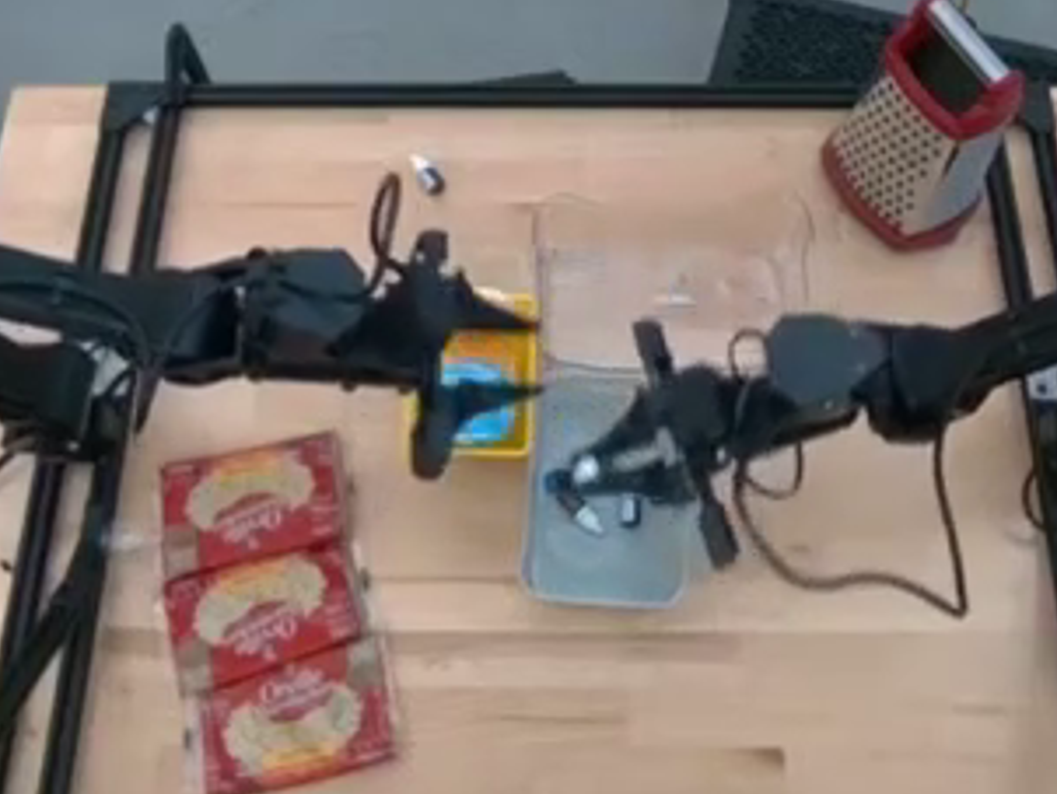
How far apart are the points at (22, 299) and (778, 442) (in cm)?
51.2
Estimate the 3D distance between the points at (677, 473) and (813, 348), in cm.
13.8
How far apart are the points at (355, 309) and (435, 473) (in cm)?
12.9
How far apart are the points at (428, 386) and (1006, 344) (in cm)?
39.7
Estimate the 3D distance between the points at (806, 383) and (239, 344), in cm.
37.0
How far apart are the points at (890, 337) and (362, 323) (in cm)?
37.3
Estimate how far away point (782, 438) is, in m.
0.784
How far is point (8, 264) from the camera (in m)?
0.709
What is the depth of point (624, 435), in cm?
79.8
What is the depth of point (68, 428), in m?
0.912
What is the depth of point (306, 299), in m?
0.703
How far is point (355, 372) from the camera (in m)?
0.785
